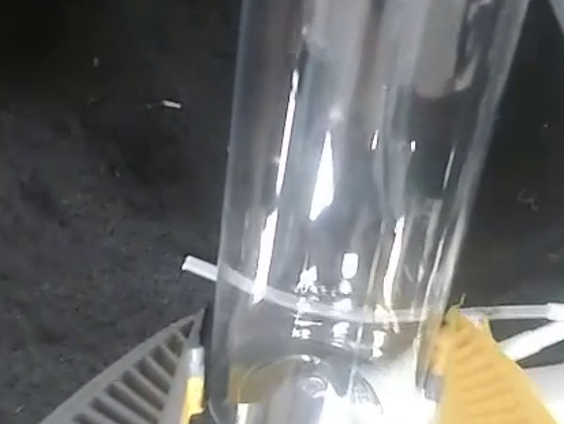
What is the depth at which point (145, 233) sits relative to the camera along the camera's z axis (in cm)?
14.9

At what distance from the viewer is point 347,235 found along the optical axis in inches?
4.30

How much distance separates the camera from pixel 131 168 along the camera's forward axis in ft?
0.464

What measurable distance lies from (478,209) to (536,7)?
0.047m

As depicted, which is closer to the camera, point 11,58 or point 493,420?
point 493,420

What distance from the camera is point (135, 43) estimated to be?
130 millimetres

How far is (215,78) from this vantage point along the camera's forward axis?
0.439 feet

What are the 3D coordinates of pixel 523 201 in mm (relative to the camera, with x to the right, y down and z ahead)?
(59, -2, 153)

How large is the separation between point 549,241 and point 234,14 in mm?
96

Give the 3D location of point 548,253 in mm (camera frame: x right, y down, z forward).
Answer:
(68, 11, 160)

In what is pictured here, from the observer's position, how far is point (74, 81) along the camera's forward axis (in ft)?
0.435

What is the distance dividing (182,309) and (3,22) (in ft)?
0.253

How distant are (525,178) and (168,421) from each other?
10.1 centimetres

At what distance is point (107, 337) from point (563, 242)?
0.120 meters

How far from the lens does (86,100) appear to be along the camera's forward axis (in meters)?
0.134

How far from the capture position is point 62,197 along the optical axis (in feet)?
0.471

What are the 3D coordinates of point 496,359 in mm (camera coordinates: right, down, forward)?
(39, 26, 111)

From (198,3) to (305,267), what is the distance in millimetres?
58

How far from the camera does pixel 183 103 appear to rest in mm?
136
